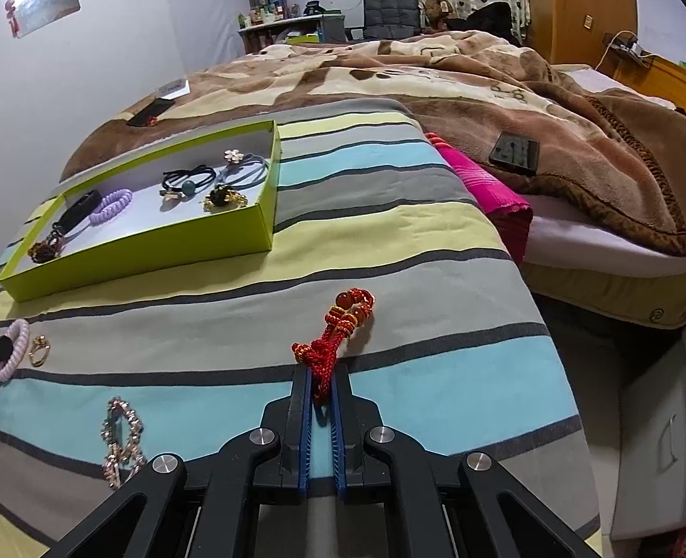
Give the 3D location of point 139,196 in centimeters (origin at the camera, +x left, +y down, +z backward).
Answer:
(19.8, -8.5, -25.4)

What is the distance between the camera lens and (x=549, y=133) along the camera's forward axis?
456 millimetres

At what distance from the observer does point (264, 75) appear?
82.9cm

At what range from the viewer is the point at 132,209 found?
24.0 centimetres

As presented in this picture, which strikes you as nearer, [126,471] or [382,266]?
[126,471]

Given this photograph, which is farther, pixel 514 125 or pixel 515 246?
pixel 514 125

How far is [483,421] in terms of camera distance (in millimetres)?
107

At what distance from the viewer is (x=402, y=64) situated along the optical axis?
0.84m

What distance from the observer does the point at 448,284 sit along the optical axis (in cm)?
15.4

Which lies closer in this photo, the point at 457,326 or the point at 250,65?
the point at 457,326

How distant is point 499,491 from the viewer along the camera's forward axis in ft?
0.16

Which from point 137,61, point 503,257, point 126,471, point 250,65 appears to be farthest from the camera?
point 137,61

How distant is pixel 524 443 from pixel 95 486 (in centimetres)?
19.2

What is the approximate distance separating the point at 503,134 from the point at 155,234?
568mm

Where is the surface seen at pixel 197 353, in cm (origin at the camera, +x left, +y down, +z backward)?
(7.1, 3.6, -13.7)

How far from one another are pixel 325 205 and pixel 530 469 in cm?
18.9

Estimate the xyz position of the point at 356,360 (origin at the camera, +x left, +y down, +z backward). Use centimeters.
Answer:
(-0.6, 3.5, -13.1)

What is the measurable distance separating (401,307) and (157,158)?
10.95 inches

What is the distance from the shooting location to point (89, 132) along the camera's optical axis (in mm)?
1080

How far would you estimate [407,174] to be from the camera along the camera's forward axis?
226 mm

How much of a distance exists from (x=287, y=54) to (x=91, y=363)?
1.48 m

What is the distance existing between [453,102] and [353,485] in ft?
2.13

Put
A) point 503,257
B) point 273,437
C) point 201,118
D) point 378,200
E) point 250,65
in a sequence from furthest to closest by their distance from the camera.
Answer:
point 250,65
point 201,118
point 378,200
point 503,257
point 273,437
